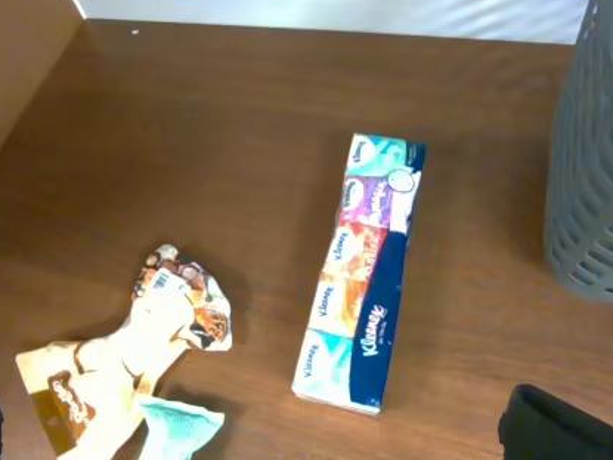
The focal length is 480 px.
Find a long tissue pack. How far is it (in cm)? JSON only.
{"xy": [343, 369], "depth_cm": 39.5}
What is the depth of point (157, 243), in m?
0.554
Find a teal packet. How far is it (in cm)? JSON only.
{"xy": [185, 426], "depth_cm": 42.8}
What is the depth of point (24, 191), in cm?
63.0
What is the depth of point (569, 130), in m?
0.381
